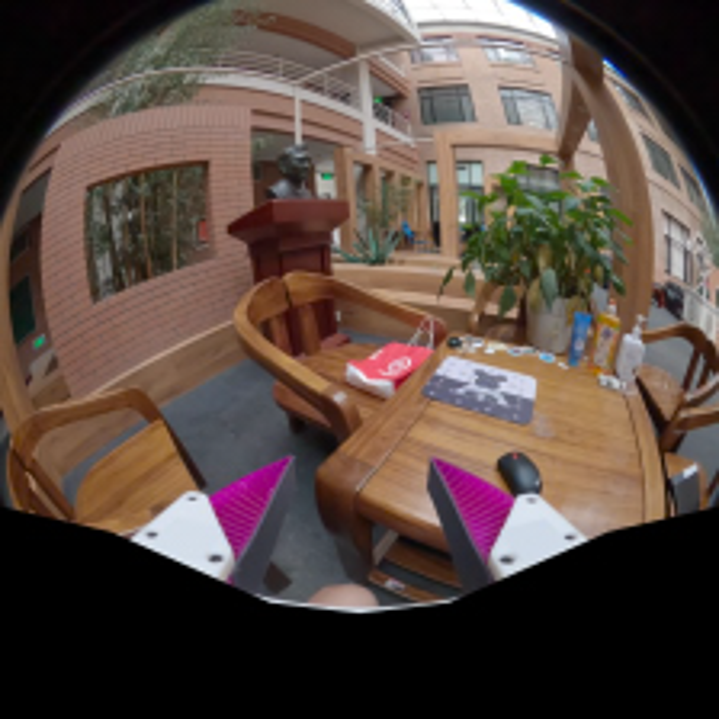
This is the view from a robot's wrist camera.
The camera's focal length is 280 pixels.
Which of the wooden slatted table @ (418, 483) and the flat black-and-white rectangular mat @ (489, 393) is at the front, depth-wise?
The wooden slatted table is nearer the lens.
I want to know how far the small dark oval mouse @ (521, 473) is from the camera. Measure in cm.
Close to 34.8 centimeters.
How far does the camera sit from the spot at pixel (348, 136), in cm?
Roughly 444.6 centimeters from the viewpoint.
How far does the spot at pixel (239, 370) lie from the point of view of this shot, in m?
Close to 1.961 meters.
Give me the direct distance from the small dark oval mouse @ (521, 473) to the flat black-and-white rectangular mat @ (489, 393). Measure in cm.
Just about 25.7 centimeters.
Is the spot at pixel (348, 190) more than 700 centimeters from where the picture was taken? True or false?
false
